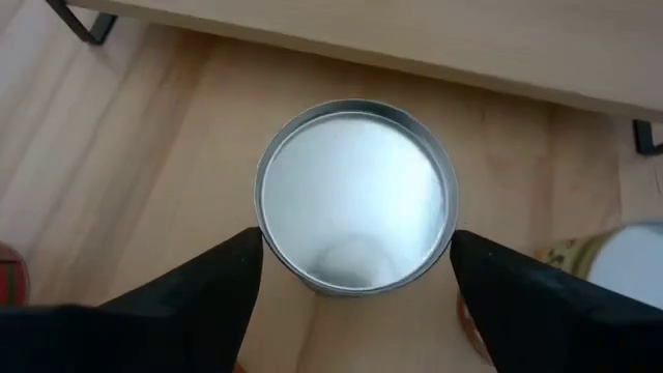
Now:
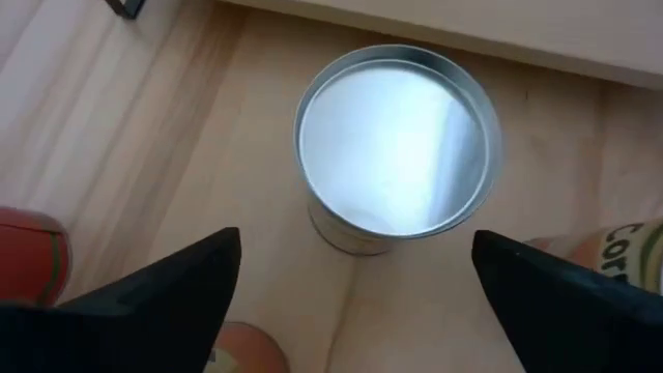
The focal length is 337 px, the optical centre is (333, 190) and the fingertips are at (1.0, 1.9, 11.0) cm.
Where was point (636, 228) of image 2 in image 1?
[571, 244]
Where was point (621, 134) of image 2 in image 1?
[569, 153]
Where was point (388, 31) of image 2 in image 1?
[350, 59]
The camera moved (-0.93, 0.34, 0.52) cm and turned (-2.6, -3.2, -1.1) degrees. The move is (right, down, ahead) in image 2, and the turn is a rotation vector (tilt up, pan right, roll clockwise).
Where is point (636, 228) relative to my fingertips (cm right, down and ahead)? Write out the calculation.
Same point in image 1: (571, 244)
Lens distortion: small
Corrected for the turn = (571, 244) rotated by (2.6, 3.2, 1.1) degrees = (598, 235)
Disparity in x = 598 - 636 = -38 px
Pixels from centre = 598 - 333 = 265 px
Depth = (focal length * move right - pixels from centre * move ahead) / disparity = (337 * (-0.93) - 265 * 0.52) / (-38) = (-313.41 - 137.8) / (-38) = -451.21 / (-38) = 11.9 cm
Right of the camera ≈ 10.9 cm
Down from the camera ≈ 1.4 cm
Offset = (right, down, depth) - fingertips = (10.9, 1.4, 11.9) - (1.0, 1.9, 11.0) = (9.9, -0.5, 0.9) cm
Would closing now pinch that exact spot? no
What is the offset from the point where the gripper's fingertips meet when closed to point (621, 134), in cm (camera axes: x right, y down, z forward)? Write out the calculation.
Same point in image 1: (569, 153)
Lens distortion: small
Corrected for the turn = (569, 153) rotated by (2.6, 3.2, 1.1) degrees = (601, 140)
Disparity in x = 601 - 621 = -20 px
Pixels from centre = 601 - 333 = 268 px
Depth = (focal length * move right - pixels from centre * move ahead) / disparity = (337 * (-0.93) - 268 * 0.52) / (-20) = (-313.41 - 139.36) / (-20) = -452.77 / (-20) = 22.6 cm
Right of the camera ≈ 19.6 cm
Down from the camera ≈ -3.8 cm
Offset = (right, down, depth) - fingertips = (19.6, -3.8, 22.6) - (1.0, 1.9, 11.0) = (18.6, -5.7, 11.6) cm
Would closing now pinch that exact spot? no
